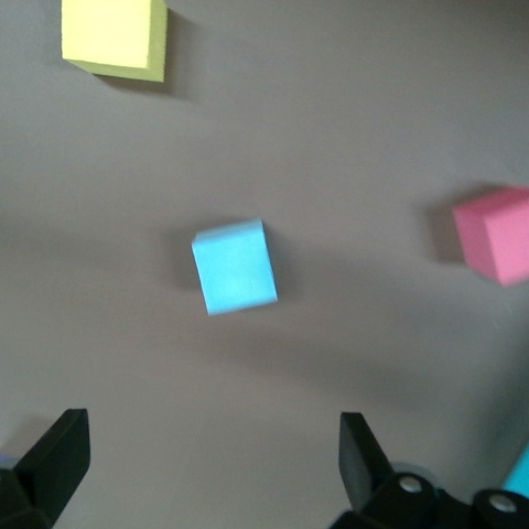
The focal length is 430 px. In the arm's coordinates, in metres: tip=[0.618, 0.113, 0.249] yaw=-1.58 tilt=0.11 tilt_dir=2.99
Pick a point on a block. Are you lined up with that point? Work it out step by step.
Block: at (514, 230)
Where the gripper would land: (234, 284)
Offset right in the picture ~ 0.228 m
Offset up in the picture ~ 0.043 m
Picture right, in the arm's axes = (cos(yaw), sin(yaw)) = (cos(-1.58), sin(-1.58)) = (-0.009, -1.000)
Picture up, in the arm's axes = (-sin(yaw), cos(yaw)) = (1.000, -0.009)
Move = offset right * picture right + offset up * picture up = 0.228 * (-0.009, -1.000) + 0.043 * (1.000, -0.009) = (0.041, -0.228) m
Target = tip + move = (0.618, 0.113) + (0.041, -0.228) = (0.659, -0.115) m
Length of the move = sqrt(0.041**2 + (-0.228)**2) = 0.232 m
Lined up (within 0.02 m)? 0.232 >= 0.02, so no
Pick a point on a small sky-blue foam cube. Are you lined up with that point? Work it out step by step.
Small sky-blue foam cube: at (233, 259)
Where the gripper would land: (234, 284)
Offset right in the picture ~ -0.001 m
Offset up in the picture ~ 0.021 m
Picture right, in the arm's axes = (cos(yaw), sin(yaw)) = (cos(-1.58), sin(-1.58)) = (-0.009, -1.000)
Picture up, in the arm's axes = (-sin(yaw), cos(yaw)) = (1.000, -0.009)
Move = offset right * picture right + offset up * picture up = -0.001 * (-0.009, -1.000) + 0.021 * (1.000, -0.009) = (0.021, 0.001) m
Target = tip + move = (0.618, 0.113) + (0.021, 0.001) = (0.639, 0.114) m
Length of the move = sqrt(0.021**2 + 0.001**2) = 0.021 m
Lined up (within 0.02 m)? 0.021 >= 0.02, so no
